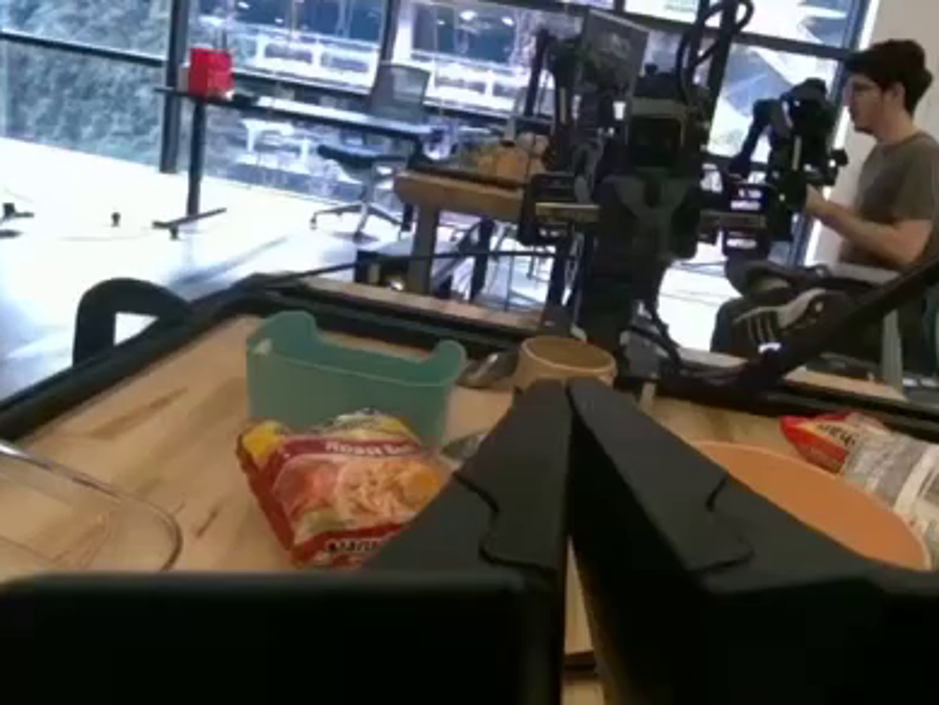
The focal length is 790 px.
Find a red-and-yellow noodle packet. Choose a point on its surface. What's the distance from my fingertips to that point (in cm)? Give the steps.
Where the fingertips would meet: at (574, 416), depth ≈ 11.0 cm
Red-and-yellow noodle packet: at (343, 476), depth ≈ 42.1 cm
Ahead = object depth − fingertip depth = 42.1 − 11.0 = 31.1 cm
Right of the fingertips ≈ -9.5 cm
Down from the fingertips ≈ 8.7 cm
Total distance = √(ahead² + right² + down²) = √(31.1² + (-9.5)² + 8.7²) = 33.7 cm
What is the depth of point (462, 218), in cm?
256.6
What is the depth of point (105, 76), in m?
4.48
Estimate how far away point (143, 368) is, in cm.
62.6
